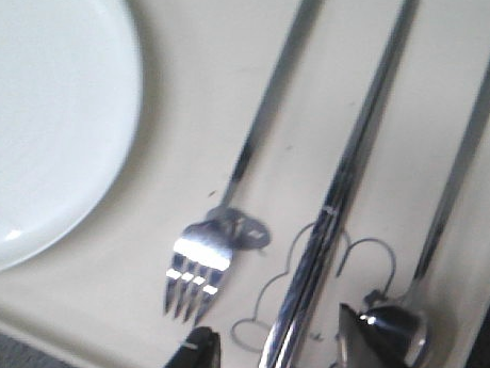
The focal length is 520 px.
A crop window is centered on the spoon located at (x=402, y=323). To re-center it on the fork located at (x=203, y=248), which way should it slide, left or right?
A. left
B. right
A. left
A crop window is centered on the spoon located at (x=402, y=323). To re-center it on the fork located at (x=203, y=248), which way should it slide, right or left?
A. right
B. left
B. left
